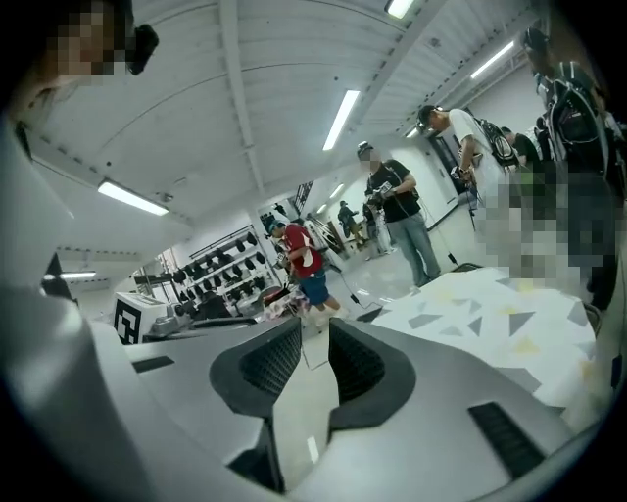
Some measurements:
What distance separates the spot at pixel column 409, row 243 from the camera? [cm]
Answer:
151.5 cm or so.
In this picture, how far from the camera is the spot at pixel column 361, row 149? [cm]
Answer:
It's roughly 139.0 cm from the lens.
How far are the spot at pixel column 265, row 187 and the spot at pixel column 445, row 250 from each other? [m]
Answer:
It comes to 4.140 m.
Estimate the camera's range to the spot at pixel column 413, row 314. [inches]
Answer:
The depth is 19.0 in.
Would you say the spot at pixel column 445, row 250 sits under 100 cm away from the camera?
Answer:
no
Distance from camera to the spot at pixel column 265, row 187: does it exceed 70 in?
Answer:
yes
